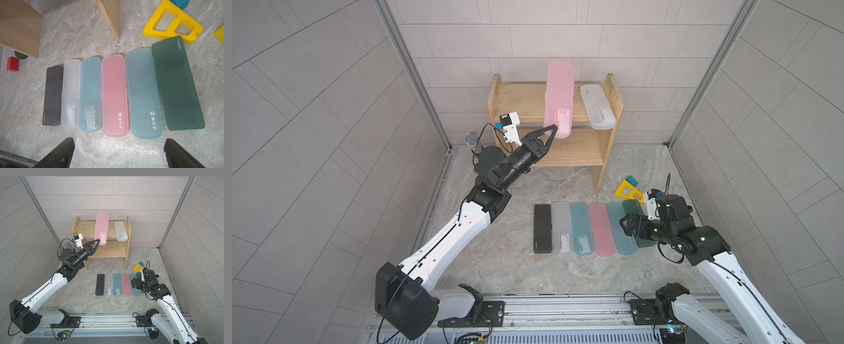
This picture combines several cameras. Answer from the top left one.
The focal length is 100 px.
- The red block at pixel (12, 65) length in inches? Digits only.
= 2.6
